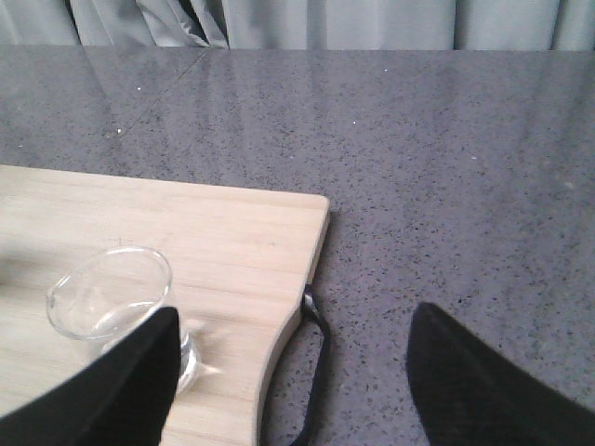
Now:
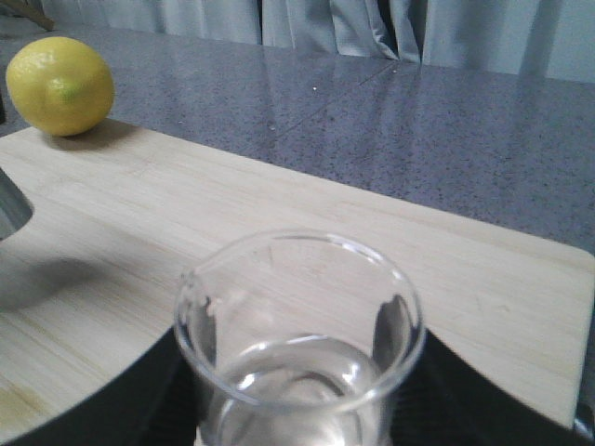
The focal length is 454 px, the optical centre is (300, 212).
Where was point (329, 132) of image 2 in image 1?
[157, 131]
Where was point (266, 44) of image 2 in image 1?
[85, 43]
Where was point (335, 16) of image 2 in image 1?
[144, 12]
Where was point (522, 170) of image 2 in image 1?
[301, 139]
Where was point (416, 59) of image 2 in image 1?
[224, 44]
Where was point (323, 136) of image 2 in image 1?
[152, 136]
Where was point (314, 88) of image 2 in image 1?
[139, 88]
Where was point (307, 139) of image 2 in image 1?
[139, 142]
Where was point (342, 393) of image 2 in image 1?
hidden
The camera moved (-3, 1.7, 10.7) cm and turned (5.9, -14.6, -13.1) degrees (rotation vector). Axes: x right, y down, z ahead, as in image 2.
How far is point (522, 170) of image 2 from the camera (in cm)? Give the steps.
Match in image 1: (301, 139)
Lens distortion: small
With the camera's turn undone = (301, 139) rotated by (-5.9, 14.6, 13.1) degrees = (430, 200)
Parallax in x = 430 - 522 = -92 px
Pixels from centre = 430 - 300 = 130 px
Depth = (focal length * move right - pixels from centre * move ahead) / parallax = (454 * (-3) - 130 * 10.7) / (-92) = (-1362 - 1391) / (-92) = -2753 / (-92) = 29.9 cm
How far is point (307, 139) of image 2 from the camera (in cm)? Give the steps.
Match in image 1: (139, 142)
Lens distortion: small
With the camera's turn undone = (139, 142) rotated by (-5.9, 14.6, 13.1) degrees = (275, 172)
Parallax in y = 172 - 139 = 33 px
Pixels from centre = 172 - 212 = -40 px
Depth = (focal length * move down - pixels from centre * move ahead) / parallax = (454 * 1.7 - (-40) * 10.7) / 33 = (771.8 - (-428)) / 33 = 1199.8 / 33 = 36.4 cm
